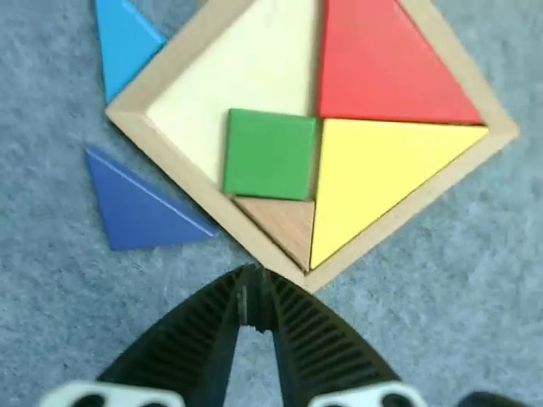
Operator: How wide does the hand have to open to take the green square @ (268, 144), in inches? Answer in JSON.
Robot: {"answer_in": 1.4}
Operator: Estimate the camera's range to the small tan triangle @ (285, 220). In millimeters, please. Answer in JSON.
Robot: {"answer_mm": 165}
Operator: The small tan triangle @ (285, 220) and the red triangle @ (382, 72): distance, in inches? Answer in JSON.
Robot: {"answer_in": 2.8}
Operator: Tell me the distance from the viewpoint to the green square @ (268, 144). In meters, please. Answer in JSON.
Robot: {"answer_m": 0.154}
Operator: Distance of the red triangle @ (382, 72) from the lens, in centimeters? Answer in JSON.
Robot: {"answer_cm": 14.7}
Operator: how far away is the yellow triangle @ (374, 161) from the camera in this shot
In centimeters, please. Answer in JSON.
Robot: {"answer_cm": 15.8}
